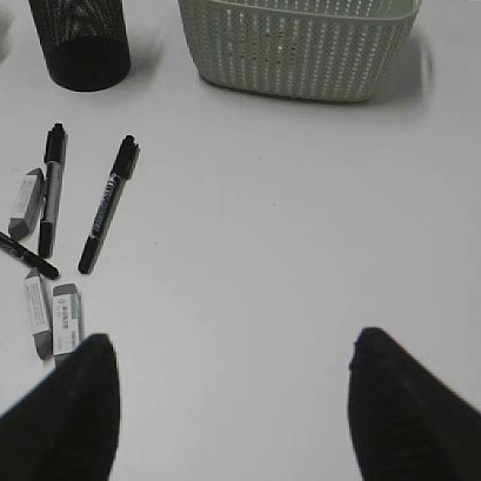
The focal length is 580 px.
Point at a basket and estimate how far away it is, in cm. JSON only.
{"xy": [313, 48], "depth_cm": 45.4}
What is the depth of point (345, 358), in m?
0.355
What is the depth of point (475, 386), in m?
0.346
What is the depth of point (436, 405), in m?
0.089
